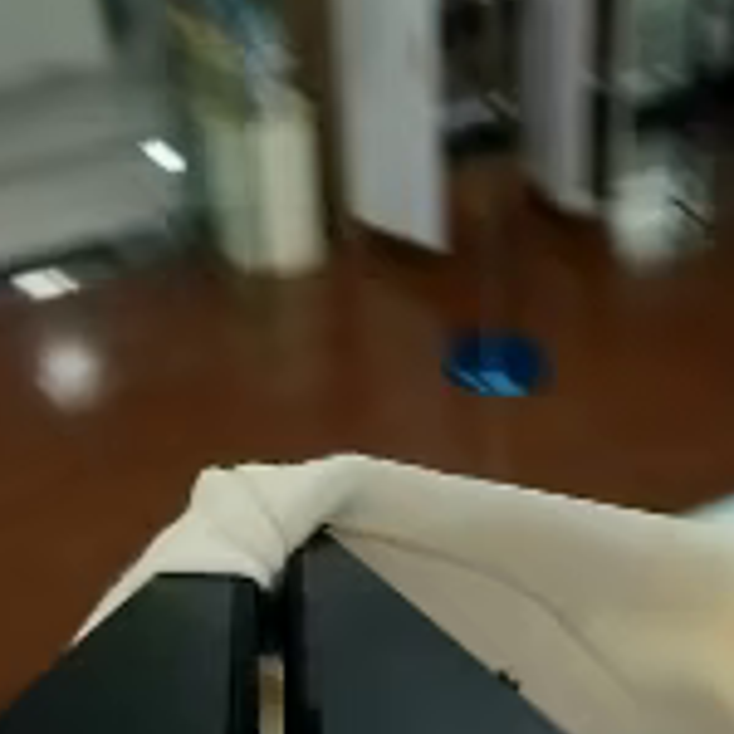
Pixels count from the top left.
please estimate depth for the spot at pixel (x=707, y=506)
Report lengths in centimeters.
110.2 cm
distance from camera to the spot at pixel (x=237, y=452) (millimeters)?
1182 mm
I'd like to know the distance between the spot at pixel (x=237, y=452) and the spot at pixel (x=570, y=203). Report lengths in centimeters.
68.1 cm
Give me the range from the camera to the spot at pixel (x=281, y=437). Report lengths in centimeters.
120.2 cm
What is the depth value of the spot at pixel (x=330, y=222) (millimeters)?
1586 mm
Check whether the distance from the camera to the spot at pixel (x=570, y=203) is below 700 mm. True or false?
False
